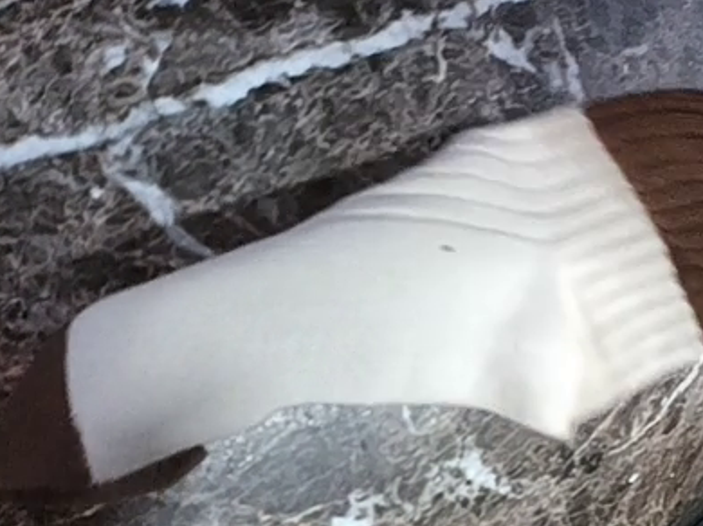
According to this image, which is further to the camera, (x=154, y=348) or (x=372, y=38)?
(x=372, y=38)

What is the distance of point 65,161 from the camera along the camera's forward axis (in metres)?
0.112

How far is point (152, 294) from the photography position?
0.395 ft

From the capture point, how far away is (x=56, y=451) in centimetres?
11.3

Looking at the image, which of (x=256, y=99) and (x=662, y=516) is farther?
(x=662, y=516)

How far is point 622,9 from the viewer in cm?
19.4

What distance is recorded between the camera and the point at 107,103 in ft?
0.379

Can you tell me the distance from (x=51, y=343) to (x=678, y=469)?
25.2cm

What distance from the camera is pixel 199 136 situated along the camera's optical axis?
126 mm

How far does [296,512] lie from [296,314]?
0.177ft

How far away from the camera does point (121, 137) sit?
4.63 inches

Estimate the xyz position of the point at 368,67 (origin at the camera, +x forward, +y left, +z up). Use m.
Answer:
(0.145, -0.004, 0.047)

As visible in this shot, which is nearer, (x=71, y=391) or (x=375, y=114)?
(x=71, y=391)

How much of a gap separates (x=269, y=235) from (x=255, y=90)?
0.105ft

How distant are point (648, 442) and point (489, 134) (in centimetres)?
14.7

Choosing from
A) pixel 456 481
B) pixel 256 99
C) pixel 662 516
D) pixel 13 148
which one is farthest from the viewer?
pixel 662 516

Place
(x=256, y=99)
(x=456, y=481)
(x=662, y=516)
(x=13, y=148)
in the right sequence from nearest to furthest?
(x=13, y=148), (x=256, y=99), (x=456, y=481), (x=662, y=516)

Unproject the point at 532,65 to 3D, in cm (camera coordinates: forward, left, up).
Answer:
(17.2, -5.4, 5.8)

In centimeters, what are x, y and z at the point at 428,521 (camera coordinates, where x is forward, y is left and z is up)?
(16.7, -2.2, -7.4)

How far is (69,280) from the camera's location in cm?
11.5

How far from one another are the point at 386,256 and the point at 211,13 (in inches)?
2.60

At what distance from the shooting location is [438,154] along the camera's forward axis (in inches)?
6.17

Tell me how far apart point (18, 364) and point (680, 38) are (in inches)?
9.89
